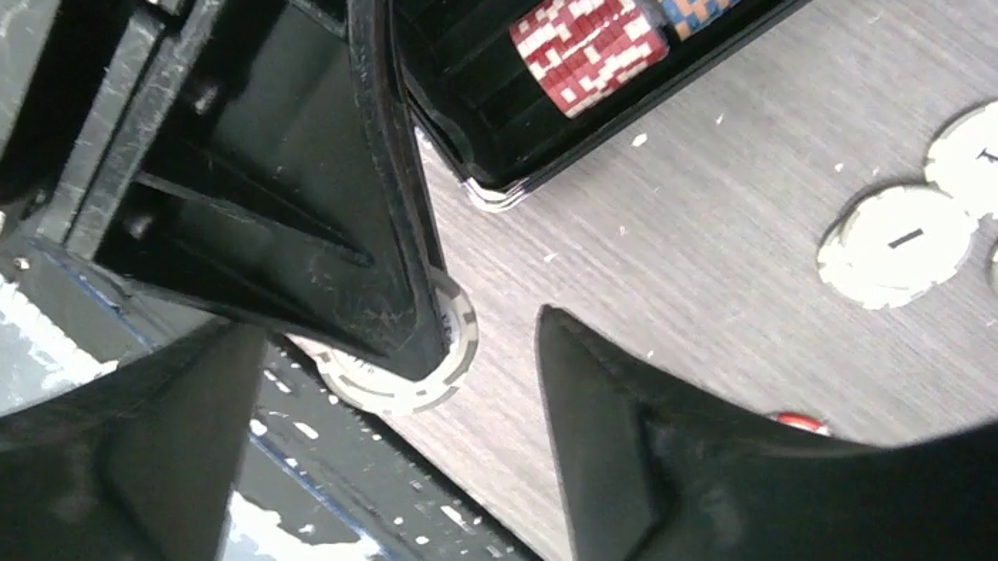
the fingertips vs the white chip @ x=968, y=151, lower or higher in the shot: Lower.
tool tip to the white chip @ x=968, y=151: 20.8 cm.
